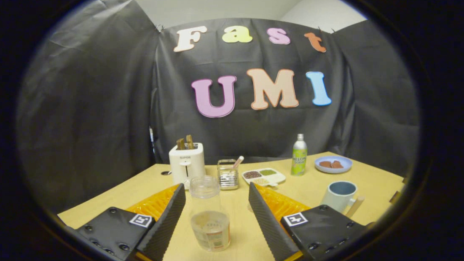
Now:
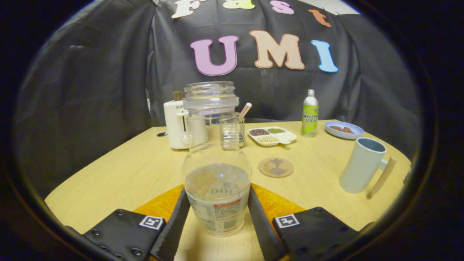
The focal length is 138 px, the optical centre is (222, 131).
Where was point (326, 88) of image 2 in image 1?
[319, 122]
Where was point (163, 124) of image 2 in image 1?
[166, 163]
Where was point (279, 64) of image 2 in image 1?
[274, 104]
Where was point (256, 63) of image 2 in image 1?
[253, 105]
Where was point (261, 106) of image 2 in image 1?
[257, 145]
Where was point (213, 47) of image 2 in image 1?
[212, 88]
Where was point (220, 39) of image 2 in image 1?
[219, 80]
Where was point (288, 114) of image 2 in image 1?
[282, 152]
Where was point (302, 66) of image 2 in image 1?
[296, 103]
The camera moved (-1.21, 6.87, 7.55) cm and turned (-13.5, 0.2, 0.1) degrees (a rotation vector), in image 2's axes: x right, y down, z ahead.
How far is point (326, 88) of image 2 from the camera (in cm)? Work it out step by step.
In image 1: (319, 122)
Lens distortion: too large to triangulate
Estimated depth ≈ 69.6 cm
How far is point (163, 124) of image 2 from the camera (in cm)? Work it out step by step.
In image 1: (166, 163)
Lens distortion: too large to triangulate
Estimated depth ≈ 84.6 cm
